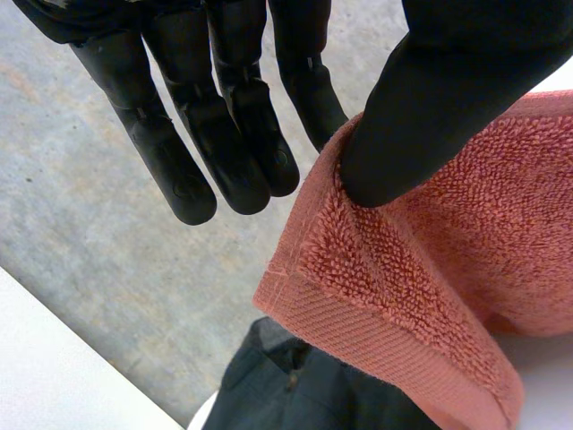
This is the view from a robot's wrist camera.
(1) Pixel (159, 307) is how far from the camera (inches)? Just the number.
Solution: 23.6
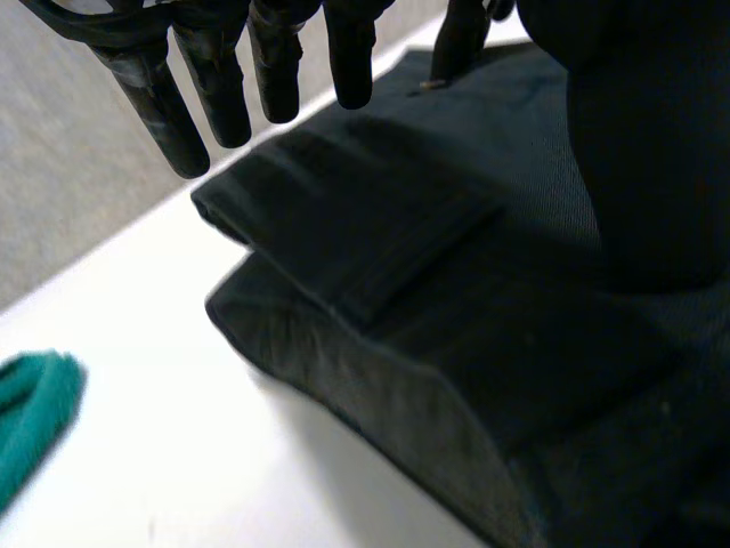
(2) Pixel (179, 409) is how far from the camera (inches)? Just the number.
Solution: 9.0
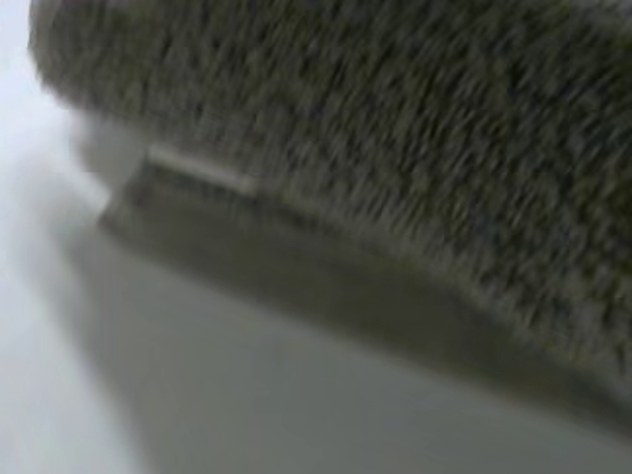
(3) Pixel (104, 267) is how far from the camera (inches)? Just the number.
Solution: 7.4
